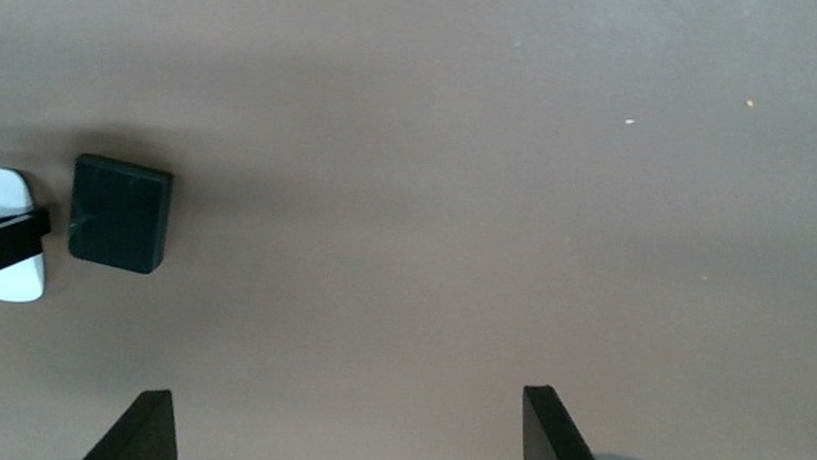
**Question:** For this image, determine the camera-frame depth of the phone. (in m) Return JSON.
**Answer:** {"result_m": 0.451}

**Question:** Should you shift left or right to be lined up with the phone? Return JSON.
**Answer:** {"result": "left"}

